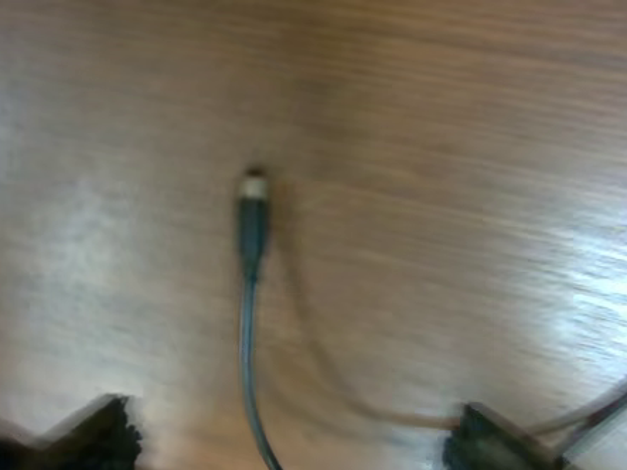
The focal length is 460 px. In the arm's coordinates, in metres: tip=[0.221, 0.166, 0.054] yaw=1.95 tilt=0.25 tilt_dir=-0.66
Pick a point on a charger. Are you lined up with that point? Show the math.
Charger: pixel (255, 232)
Going straight down, the gripper lands at: (342, 260)
Error right in the image: about -0.027 m
Error up in the image: about 0.010 m
Image right, in the arm's axes = (cos(yaw), sin(yaw)) = (cos(1.95), sin(1.95)) = (-0.370, 0.929)
Image up, in the arm's axes = (-sin(yaw), cos(yaw)) = (-0.929, -0.370)
Move = error right * image right + error up * image up = -0.027 * (-0.370, 0.929) + 0.010 * (-0.929, -0.370) = (0.001, -0.029) m
New position = tip + move = (0.221, 0.166) + (0.001, -0.029) = (0.222, 0.137) m
Distance to move = sqrt(0.001^2 + (-0.029)^2) = 0.029 m
Lined up (within 0.02 m)? 0.029 >= 0.02, so no
